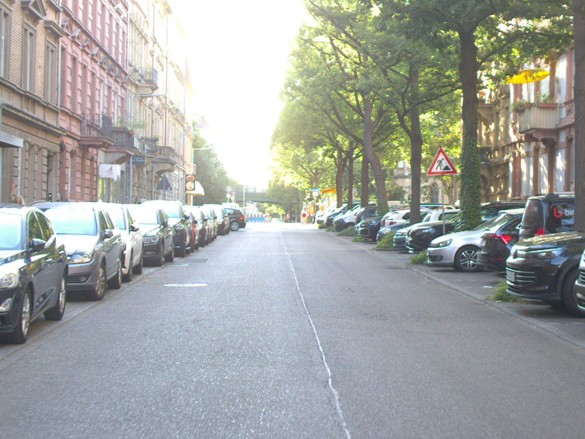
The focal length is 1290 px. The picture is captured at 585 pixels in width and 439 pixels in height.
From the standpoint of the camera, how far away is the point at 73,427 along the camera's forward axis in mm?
8716

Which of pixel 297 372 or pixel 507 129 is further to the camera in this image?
pixel 507 129

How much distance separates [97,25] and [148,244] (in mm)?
30952

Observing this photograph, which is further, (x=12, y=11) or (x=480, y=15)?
(x=12, y=11)

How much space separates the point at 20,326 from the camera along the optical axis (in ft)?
43.4

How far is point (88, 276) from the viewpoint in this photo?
1922 cm

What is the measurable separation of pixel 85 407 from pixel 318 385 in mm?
2128

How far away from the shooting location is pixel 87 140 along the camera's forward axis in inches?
2055

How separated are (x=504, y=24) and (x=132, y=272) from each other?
15.3 m

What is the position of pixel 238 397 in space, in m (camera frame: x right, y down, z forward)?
(-0.43, 1.37, 10.05)

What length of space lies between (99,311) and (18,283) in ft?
14.6

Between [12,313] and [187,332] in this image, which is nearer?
[12,313]

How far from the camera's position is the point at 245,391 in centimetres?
1030

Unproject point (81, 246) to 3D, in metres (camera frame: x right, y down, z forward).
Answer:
(-3.16, 0.41, 19.27)

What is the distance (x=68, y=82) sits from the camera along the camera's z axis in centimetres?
4717

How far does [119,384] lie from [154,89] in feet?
210

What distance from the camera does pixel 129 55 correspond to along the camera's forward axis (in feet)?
216

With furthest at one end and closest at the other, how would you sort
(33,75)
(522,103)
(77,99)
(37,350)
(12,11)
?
(522,103) > (77,99) > (33,75) > (12,11) > (37,350)

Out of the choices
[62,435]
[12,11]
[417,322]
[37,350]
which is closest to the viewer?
[62,435]

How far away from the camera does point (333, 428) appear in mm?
8599

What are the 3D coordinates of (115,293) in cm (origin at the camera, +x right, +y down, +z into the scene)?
(-285, 118, 2074)

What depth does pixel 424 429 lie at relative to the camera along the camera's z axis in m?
8.78

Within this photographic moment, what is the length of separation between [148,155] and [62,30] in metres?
24.3
